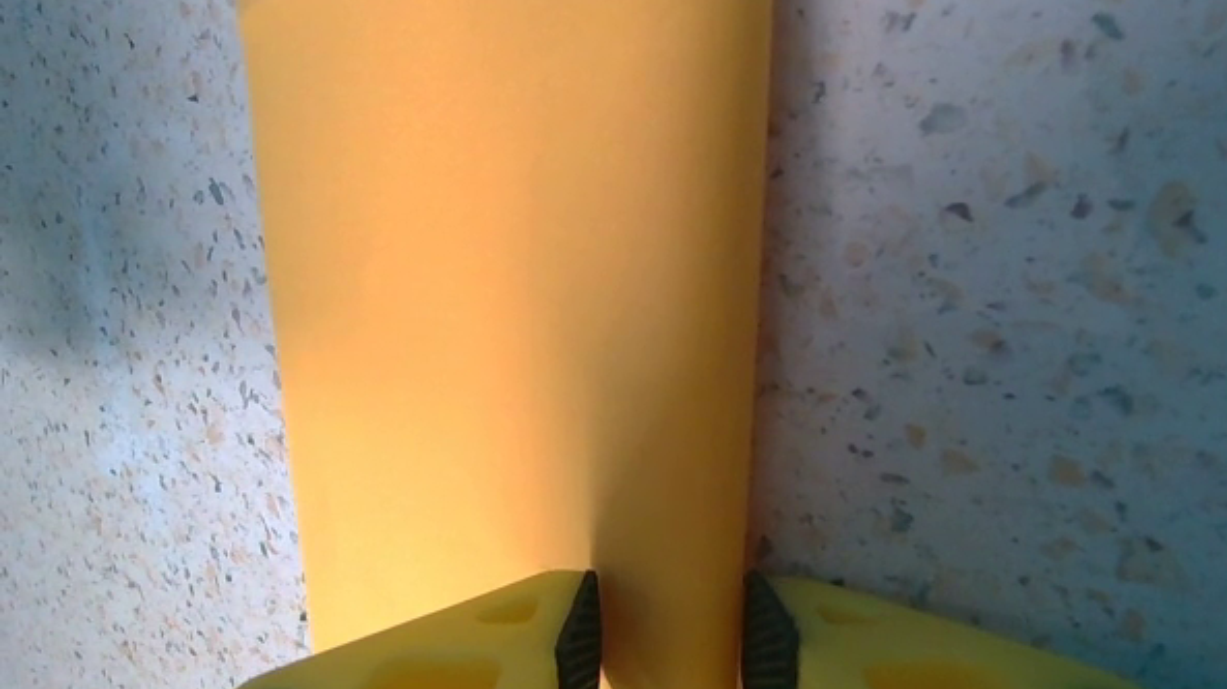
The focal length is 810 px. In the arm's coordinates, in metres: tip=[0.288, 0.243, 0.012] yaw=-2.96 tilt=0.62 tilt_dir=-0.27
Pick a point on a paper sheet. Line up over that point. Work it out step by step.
Paper sheet: at (503, 23)
Going straight down, the gripper lands at: (678, 610)
Error right in the image ~ -0.023 m
Error up in the image ~ 0.067 m
Image right, in the arm's axes = (cos(yaw), sin(yaw)) = (cos(-2.96), sin(-2.96)) = (-0.984, -0.181)
Image up, in the arm's axes = (-sin(yaw), cos(yaw)) = (0.181, -0.984)
Move = error right * image right + error up * image up = -0.023 * (-0.984, -0.181) + 0.067 * (0.181, -0.984) = (0.035, -0.062) m
Target = tip + move = (0.288, 0.243) + (0.035, -0.062) = (0.323, 0.181) m
Length of the move = sqrt(0.035**2 + (-0.062)**2) = 0.071 m
Lined up before the move (within 0.02 m)? 0.071 >= 0.02, so no
